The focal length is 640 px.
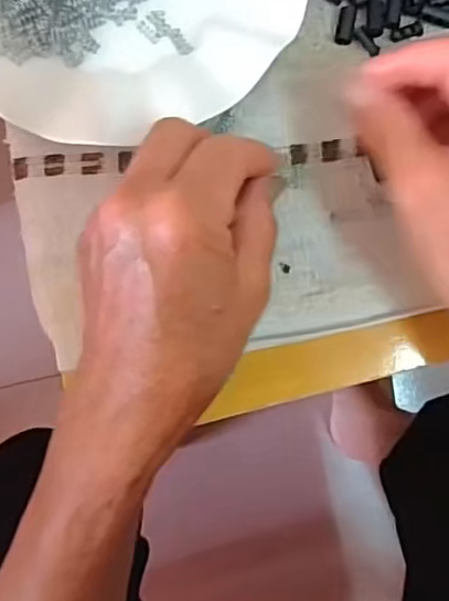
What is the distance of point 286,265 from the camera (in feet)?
1.049

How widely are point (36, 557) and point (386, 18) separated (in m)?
0.287

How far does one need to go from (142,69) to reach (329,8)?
0.338ft

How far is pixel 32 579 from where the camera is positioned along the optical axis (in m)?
0.270

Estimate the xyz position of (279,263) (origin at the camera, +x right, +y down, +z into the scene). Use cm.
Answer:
(2.7, -2.0, 31.9)

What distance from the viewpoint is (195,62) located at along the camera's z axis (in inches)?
12.11

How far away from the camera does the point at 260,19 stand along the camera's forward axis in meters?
0.298

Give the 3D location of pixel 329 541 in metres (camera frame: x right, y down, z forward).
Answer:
(0.128, 0.284, 0.839)

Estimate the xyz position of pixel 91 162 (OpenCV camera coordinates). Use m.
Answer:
(-0.067, -0.070, 0.316)

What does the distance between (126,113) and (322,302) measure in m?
0.134

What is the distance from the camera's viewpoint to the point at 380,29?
0.309 metres

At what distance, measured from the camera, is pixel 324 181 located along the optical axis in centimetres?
31.7

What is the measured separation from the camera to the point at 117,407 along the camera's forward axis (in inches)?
9.58

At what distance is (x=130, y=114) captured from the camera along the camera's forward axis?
30.3cm

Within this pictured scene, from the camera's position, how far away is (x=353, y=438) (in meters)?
0.801
